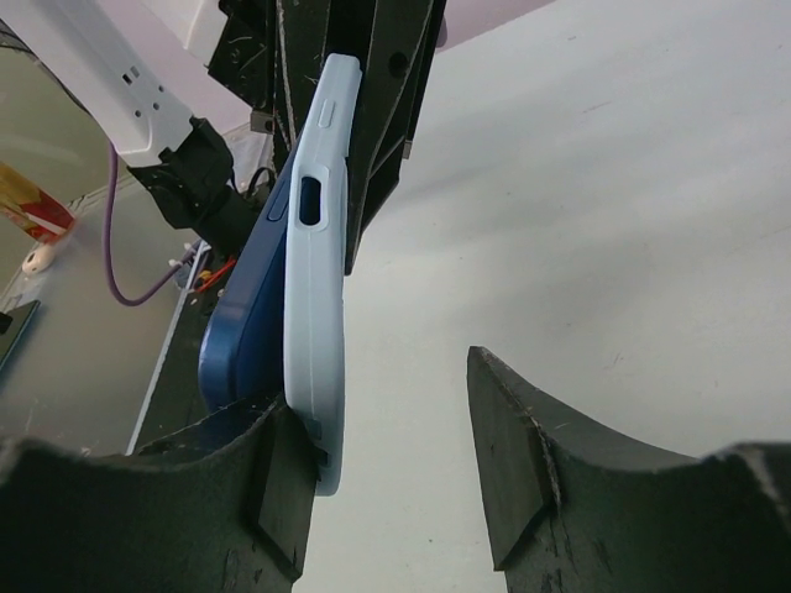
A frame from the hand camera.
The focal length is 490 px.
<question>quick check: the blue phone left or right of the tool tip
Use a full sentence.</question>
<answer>Relative to my fingers, the blue phone is on my left.</answer>
